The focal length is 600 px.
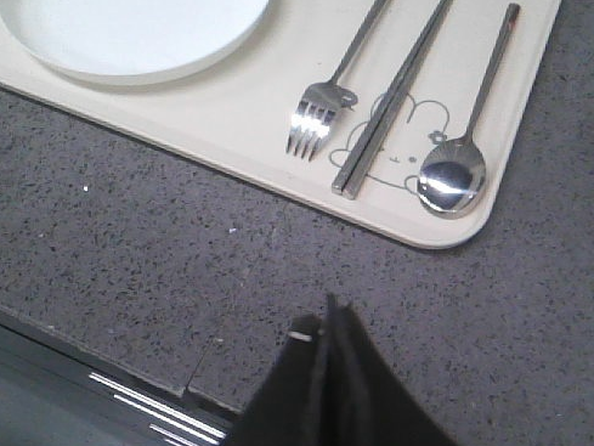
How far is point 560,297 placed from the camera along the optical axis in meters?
0.309

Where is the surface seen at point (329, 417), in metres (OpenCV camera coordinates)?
(0.005, 0.030, 0.094)

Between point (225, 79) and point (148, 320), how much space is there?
16.2 cm

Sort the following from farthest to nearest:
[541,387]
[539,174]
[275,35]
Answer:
1. [275,35]
2. [539,174]
3. [541,387]

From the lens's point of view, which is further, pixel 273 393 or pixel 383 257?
pixel 383 257

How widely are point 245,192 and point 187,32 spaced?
130mm

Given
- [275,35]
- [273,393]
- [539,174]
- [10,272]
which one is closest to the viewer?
[273,393]

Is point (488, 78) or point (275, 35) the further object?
point (275, 35)

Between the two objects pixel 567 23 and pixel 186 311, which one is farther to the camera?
pixel 567 23

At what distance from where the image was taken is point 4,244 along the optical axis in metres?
0.329

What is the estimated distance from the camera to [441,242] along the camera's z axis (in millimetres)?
315

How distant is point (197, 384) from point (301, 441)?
22.8cm

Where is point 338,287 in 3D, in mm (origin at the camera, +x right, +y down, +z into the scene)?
(22, 34, 314)

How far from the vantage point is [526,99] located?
356 millimetres

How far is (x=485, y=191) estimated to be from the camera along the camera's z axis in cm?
33.4

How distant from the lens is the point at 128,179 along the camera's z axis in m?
0.348

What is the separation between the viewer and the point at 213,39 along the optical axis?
1.292 ft

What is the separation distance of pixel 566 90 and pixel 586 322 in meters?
0.156

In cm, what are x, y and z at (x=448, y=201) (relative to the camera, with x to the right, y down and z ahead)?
(8.5, -1.2, 33.0)

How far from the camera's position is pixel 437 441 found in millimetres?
72

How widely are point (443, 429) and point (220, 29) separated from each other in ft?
0.919

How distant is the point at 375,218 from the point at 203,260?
9.7 cm

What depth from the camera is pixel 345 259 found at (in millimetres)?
322
